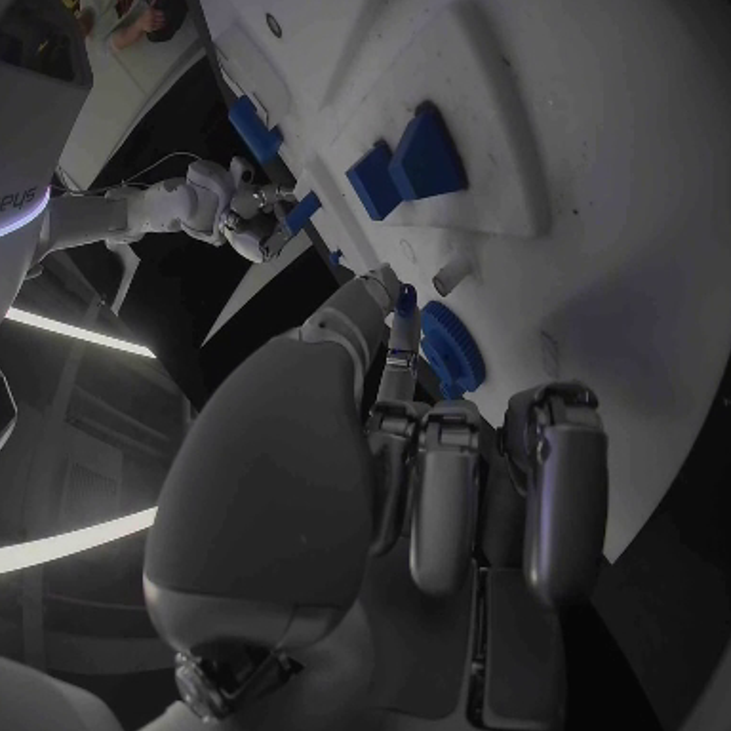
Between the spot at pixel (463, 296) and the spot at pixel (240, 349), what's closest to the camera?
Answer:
The spot at pixel (463, 296).
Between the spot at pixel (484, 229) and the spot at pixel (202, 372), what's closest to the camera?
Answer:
The spot at pixel (484, 229).
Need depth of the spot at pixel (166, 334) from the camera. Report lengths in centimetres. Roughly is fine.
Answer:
116 cm.
